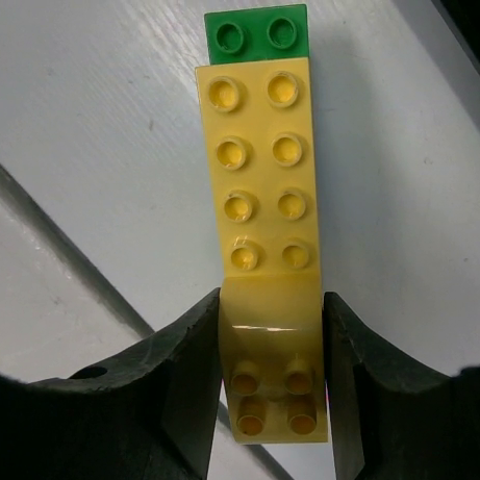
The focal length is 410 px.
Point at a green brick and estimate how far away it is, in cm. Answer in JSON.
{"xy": [264, 33], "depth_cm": 12.2}
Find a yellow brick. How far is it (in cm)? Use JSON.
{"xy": [255, 103], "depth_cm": 11.8}
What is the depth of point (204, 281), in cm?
20.8
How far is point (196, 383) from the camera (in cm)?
9.6
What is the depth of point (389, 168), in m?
0.177
